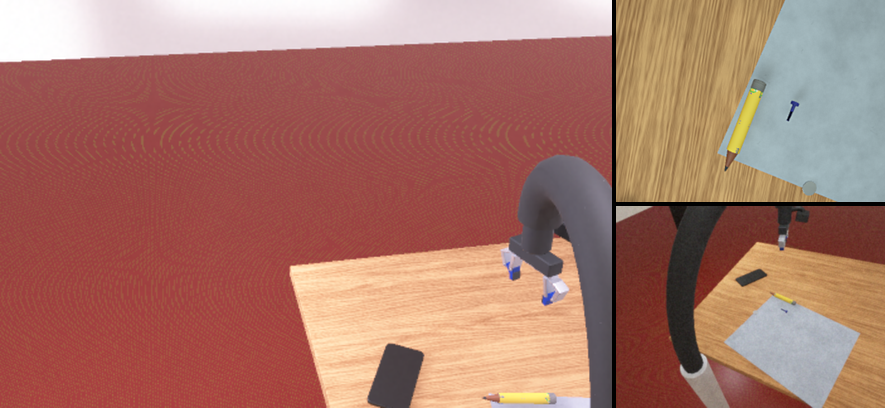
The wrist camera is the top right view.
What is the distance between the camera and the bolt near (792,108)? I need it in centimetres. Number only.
33.6
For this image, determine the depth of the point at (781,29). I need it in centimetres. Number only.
34.0
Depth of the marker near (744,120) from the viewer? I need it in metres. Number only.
0.315
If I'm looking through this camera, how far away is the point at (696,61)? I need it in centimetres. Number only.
32.3
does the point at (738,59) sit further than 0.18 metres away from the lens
Yep
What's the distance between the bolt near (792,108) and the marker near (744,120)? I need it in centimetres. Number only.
7.1
